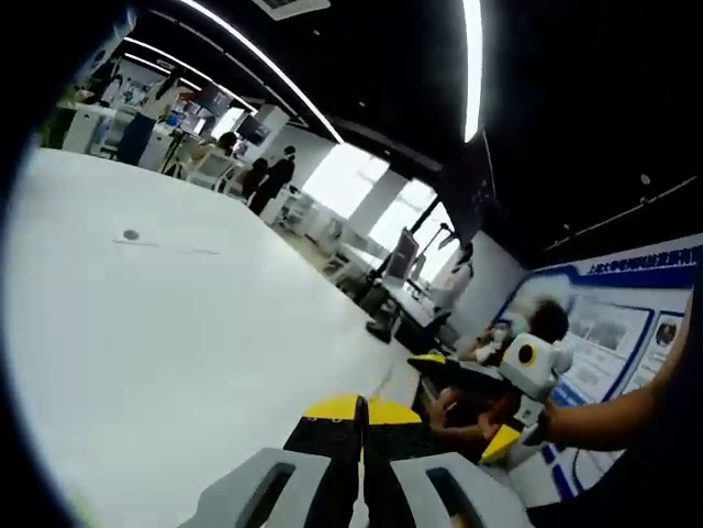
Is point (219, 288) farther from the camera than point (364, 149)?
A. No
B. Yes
A
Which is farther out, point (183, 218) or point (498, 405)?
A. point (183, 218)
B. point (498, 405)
A
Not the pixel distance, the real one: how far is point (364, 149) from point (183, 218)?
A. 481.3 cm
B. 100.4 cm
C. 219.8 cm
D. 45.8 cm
A
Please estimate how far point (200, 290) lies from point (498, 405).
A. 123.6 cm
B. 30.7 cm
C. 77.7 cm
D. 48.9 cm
D
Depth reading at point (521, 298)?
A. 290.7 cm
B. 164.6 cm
A
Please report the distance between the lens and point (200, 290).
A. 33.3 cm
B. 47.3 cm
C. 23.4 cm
A
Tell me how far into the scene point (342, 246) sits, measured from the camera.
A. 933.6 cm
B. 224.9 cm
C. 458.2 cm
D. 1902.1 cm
B
